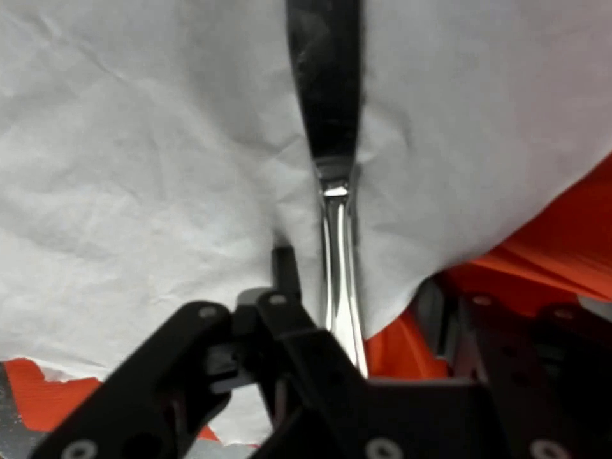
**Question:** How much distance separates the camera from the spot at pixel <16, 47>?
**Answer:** ~0.116 m.

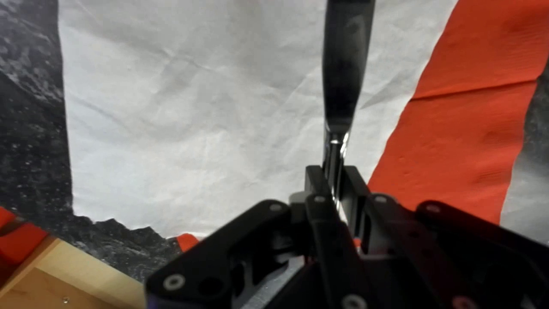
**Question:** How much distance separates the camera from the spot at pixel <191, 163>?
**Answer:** ~0.205 m.

